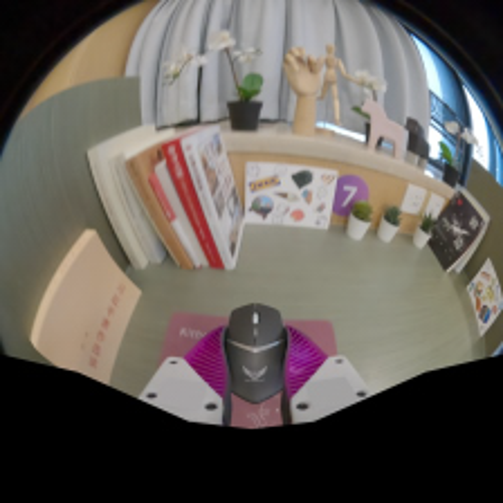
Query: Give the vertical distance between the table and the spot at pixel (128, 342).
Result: About 0 mm.
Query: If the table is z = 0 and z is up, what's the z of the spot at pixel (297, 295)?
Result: About 0 mm.
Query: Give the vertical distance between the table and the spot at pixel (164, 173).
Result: About 194 mm.
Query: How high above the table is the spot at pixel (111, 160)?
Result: About 234 mm.
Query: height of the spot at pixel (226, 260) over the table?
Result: About 27 mm.
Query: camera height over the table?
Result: About 284 mm.
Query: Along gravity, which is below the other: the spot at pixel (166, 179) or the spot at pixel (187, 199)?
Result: The spot at pixel (187, 199).
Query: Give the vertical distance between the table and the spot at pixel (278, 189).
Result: About 92 mm.
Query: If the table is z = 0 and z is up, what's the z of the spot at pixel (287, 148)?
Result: About 189 mm.
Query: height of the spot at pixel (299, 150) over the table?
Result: About 187 mm.
